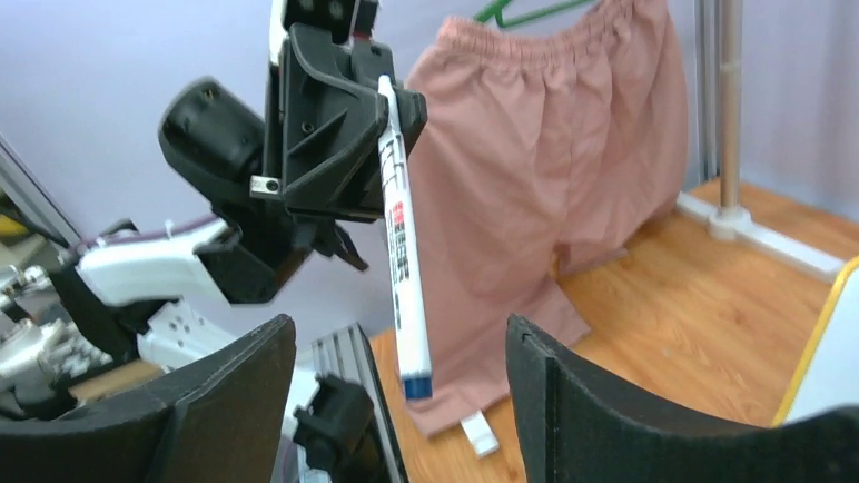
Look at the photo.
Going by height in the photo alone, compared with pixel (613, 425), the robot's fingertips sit higher.
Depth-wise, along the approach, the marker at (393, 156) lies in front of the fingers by 6.2 centimeters.
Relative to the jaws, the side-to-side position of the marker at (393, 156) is 0.4 centimeters left.
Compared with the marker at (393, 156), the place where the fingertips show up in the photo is lower.
